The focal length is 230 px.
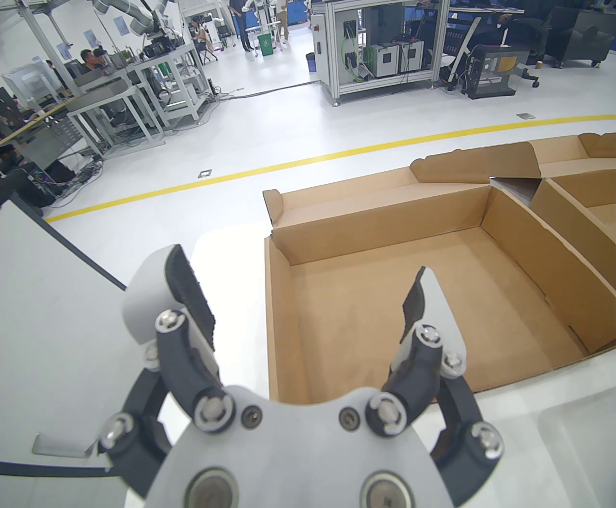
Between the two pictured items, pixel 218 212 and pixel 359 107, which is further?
pixel 359 107

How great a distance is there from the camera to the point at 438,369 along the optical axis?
7.4 cm

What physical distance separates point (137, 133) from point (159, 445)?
14.764 feet

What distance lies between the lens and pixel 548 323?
23.0cm

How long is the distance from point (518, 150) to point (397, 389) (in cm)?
44.6

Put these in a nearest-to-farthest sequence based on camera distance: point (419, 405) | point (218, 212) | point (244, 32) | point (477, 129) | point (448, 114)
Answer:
point (419, 405), point (218, 212), point (477, 129), point (448, 114), point (244, 32)

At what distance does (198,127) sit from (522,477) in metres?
3.920

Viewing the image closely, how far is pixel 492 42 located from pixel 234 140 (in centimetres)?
292.8

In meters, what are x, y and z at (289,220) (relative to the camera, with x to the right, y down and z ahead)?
(-0.016, -0.057, 0.351)

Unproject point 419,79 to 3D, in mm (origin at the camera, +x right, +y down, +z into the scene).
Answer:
(1396, -2078, 2568)

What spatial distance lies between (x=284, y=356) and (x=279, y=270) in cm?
11.4

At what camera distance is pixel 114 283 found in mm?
516

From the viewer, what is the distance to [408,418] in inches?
2.40

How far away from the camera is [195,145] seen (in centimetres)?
274.1

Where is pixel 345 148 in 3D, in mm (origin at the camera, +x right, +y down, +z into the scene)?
(408, -978, 2050)

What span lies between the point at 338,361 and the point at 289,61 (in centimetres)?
577.7

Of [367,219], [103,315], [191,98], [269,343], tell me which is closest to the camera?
[269,343]

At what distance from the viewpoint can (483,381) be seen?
214 mm

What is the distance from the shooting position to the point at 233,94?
12.543 feet

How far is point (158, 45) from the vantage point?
2683 millimetres

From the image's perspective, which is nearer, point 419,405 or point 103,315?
point 419,405

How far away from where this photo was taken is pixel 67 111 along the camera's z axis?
2.763 metres

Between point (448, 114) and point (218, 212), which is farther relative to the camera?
point (448, 114)
